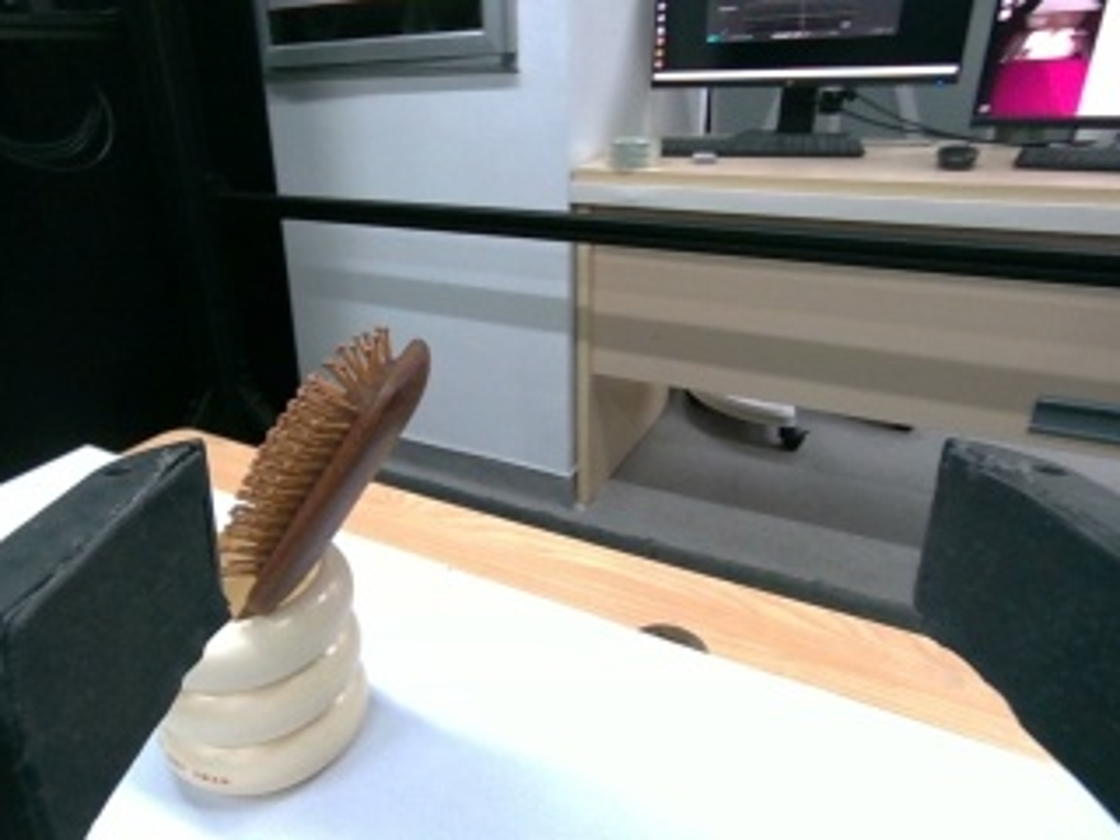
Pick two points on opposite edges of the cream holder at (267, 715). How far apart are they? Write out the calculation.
Actual span ~ 10.3 cm
Opposite edges: (176, 772), (360, 632)
Apparent span = sqrt((360 - 176)**2 + (772 - 632)**2) = 231 px
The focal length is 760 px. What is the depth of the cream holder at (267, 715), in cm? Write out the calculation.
Distance = focal length * actual span / apparent span = 760 * 10.3 / 231 = 33.9 cm
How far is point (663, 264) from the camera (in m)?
1.43
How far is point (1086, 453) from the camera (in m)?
1.21
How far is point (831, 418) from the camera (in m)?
2.07
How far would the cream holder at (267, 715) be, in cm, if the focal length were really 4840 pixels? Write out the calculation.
Distance = focal length * actual span / apparent span = 4840 * 10.3 / 231 = 215.8 cm
